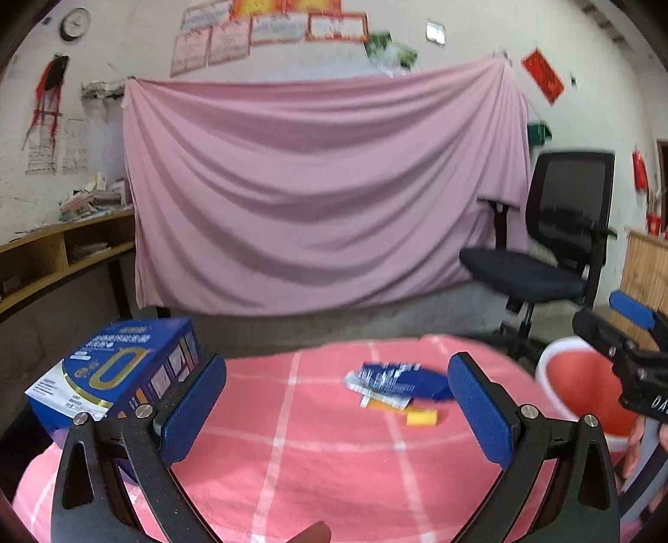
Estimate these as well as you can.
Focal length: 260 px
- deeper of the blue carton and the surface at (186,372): The surface at (186,372)
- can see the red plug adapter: No
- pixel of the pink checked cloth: (324,453)
